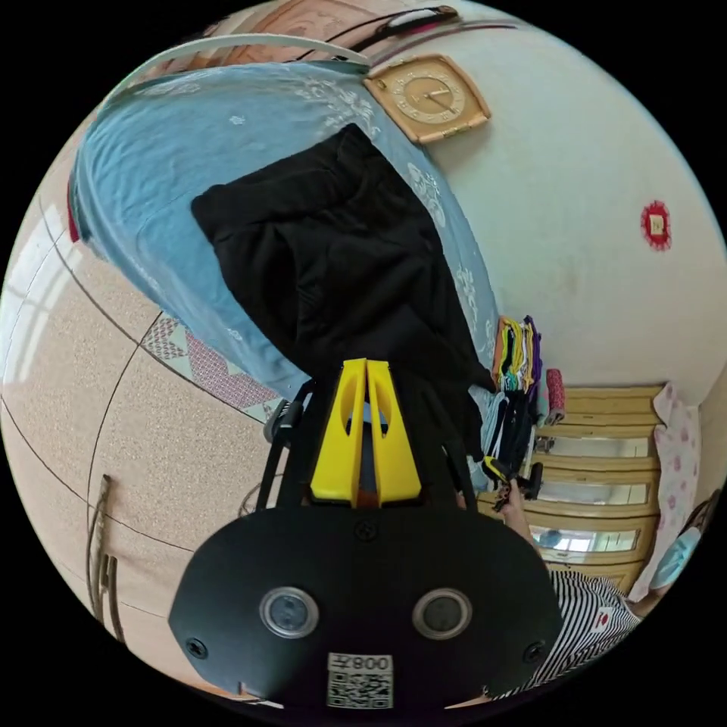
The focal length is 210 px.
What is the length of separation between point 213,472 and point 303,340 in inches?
35.39

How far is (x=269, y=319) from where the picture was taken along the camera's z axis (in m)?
0.274

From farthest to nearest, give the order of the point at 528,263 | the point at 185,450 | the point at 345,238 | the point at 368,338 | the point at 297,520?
the point at 528,263 > the point at 185,450 > the point at 368,338 > the point at 345,238 > the point at 297,520

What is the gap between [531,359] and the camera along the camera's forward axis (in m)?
1.049

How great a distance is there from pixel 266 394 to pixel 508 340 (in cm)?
148.8

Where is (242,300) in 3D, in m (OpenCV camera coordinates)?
(-0.167, -0.093, 0.251)

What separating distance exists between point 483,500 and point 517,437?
123.1 centimetres

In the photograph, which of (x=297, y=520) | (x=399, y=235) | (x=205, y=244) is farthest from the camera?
(x=399, y=235)

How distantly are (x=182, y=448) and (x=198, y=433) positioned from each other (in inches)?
4.18

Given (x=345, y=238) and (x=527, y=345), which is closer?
(x=345, y=238)

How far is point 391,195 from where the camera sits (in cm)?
44.7

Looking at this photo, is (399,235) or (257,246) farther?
(399,235)

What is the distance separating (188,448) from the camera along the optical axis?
67.9cm

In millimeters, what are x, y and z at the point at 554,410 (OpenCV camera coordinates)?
(1522, 333, 1297)

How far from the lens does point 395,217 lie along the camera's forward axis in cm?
46.0

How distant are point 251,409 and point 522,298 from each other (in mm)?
1817

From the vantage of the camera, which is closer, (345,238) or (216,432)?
(345,238)

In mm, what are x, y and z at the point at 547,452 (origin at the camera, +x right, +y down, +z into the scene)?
(1819, 834, 1578)

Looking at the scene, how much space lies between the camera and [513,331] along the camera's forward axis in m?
1.241

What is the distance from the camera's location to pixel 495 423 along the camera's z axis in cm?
103.1

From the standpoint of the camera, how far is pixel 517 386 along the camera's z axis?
1.151 metres

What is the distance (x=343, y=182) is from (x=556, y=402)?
197.4cm

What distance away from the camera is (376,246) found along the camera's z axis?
0.370 meters
